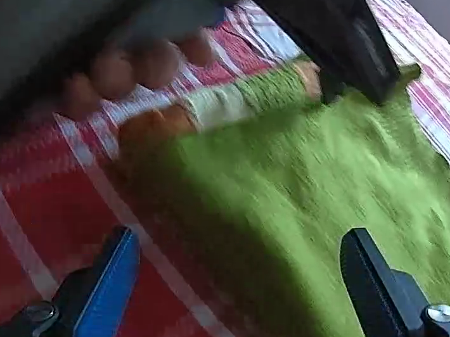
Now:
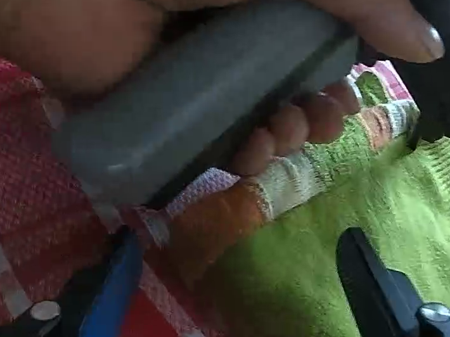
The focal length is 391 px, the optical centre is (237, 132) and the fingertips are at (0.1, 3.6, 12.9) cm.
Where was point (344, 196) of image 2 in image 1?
[275, 126]
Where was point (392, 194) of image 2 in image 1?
[329, 134]
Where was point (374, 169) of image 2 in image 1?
[309, 110]
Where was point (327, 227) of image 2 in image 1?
[259, 149]
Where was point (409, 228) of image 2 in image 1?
[348, 165]
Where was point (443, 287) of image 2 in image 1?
[381, 218]
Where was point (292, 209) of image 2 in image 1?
[222, 127]
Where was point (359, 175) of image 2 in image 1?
[292, 112]
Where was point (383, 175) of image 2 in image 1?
[320, 118]
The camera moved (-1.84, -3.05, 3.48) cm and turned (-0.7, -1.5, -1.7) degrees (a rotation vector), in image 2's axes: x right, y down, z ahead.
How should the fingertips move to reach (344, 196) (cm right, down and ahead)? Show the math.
Same point in image 1: (275, 126)
Lens distortion: small
Without the rotation = (275, 126) rotated by (0.7, 1.5, 1.7) degrees = (286, 122)
Disparity in y = 122 - 196 = -74 px
Pixels from centre = 122 - 132 = -10 px
Depth = (focal length × move down - pixels from centre × move ahead) / disparity = (391 × (-3.05) - (-10) × 3.48) / (-74) = (-1192.55 - (-34.8)) / (-74) = -1157.75 / (-74) = 15.6 cm
Right of the camera = (x - centre x) × depth / focal length = (344 - 237) × 15.6 / 391 = 4.3 cm
Down from the camera = (y - centre y) × depth / focal length = (196 - 132) × 15.6 / 391 = 2.6 cm
From the fingertips = (right, down, depth) - fingertips = (4.3, 2.6, 15.6) - (0.1, 3.6, 12.9) = (4.2, -1.0, 2.7) cm
Between the fingers? no
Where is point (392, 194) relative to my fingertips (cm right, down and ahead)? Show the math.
Same point in image 1: (329, 134)
Lens distortion: noticeable, but triangulation still works here
Without the rotation = (329, 134) rotated by (0.7, 1.5, 1.7) degrees = (340, 132)
Disparity in y = 132 - 194 = -62 px
Pixels from centre = 132 - 132 = 0 px
Depth = (focal length × move down - pixels from centre × move ahead) / disparity = (391 × (-3.05) - 0 × 3.48) / (-62) = (-1192.55 - 0) / (-62) = -1192.55 / (-62) = 19.2 cm
Right of the camera ≈ 8.1 cm
Down from the camera ≈ 3.2 cm
From the fingertips = (right, down, depth) - fingertips = (8.1, 3.2, 19.2) - (0.1, 3.6, 12.9) = (8.0, -0.4, 6.3) cm
Between the fingers? no
